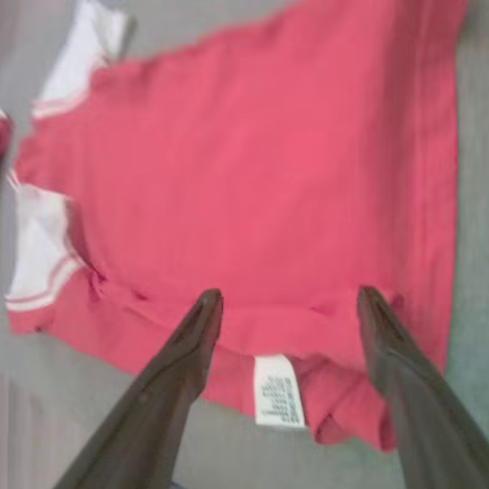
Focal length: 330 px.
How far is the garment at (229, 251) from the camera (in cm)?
20.0
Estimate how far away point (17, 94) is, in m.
0.419
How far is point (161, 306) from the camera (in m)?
0.233
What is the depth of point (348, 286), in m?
0.162
